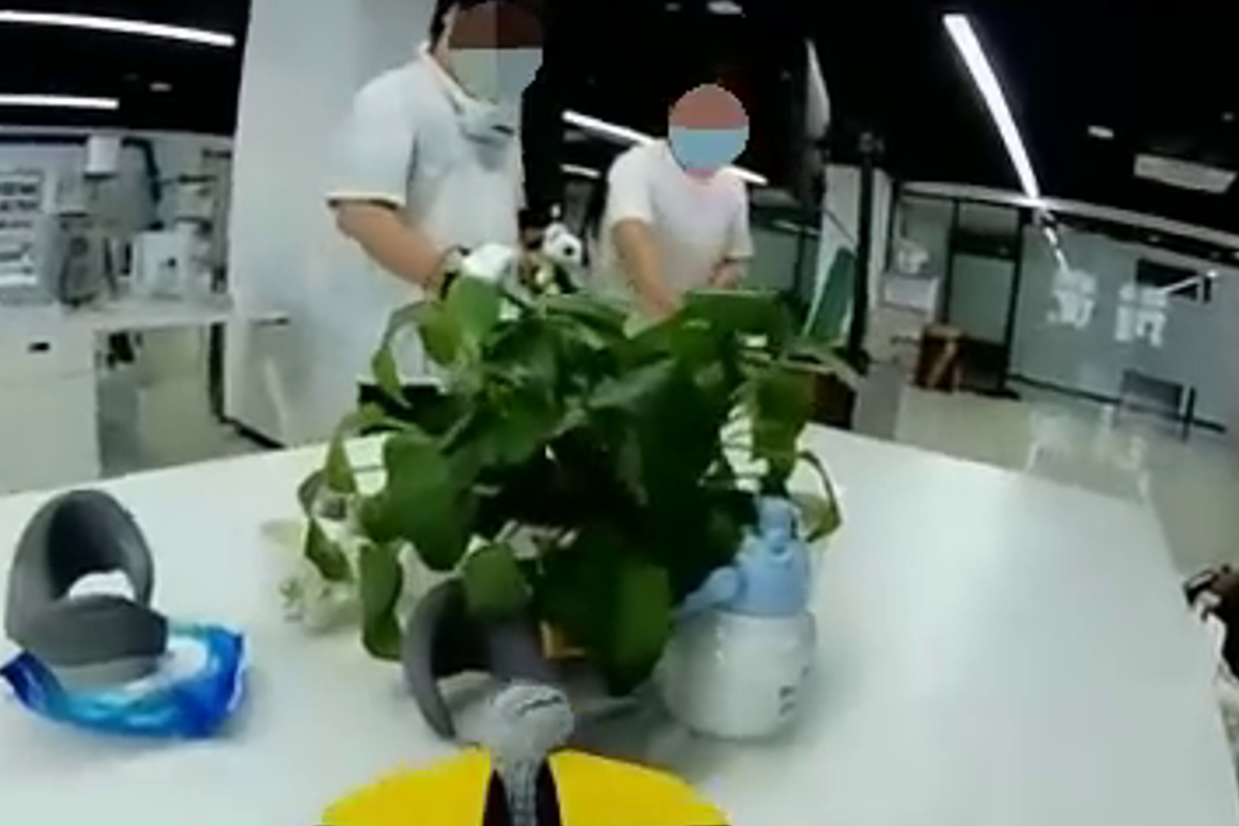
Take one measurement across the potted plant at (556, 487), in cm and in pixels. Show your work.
Physical size ~ 38.2 cm
Edges: (310, 478), (834, 499)
Size in the image = sqrt((834 - 310)**2 + (499 - 478)**2) = 524 px
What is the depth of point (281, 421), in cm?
303.4
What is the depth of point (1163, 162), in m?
4.251
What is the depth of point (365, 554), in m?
0.479
